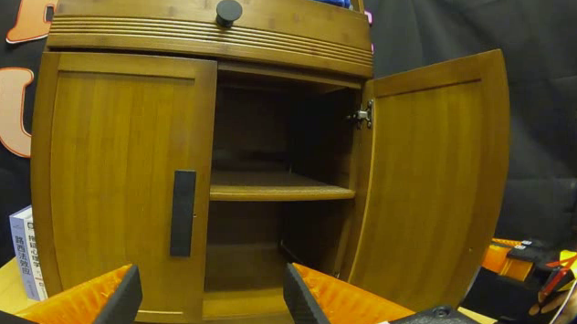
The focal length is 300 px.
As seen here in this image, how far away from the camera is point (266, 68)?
0.444 meters

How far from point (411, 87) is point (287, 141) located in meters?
0.473

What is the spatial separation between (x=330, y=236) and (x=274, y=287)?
18.6cm

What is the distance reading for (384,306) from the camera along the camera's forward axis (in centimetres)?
11.1

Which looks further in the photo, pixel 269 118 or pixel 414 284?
pixel 269 118

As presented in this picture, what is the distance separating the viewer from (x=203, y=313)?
47.9cm

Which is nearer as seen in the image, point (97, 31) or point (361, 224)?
point (97, 31)

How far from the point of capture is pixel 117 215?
372 millimetres

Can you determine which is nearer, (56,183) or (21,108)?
(56,183)

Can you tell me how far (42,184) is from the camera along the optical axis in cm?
31.0

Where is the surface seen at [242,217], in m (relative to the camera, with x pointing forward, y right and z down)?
(0.824, -0.127, 0.185)

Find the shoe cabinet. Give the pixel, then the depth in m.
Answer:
(199,105), 0.403 m

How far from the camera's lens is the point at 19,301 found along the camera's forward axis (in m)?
0.365

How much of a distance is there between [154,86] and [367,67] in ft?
1.212

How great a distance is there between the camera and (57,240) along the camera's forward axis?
33.3 cm

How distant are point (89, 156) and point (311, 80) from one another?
38.1 centimetres

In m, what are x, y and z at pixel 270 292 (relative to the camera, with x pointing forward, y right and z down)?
(0.598, -0.022, 0.334)

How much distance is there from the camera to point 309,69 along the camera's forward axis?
0.468m
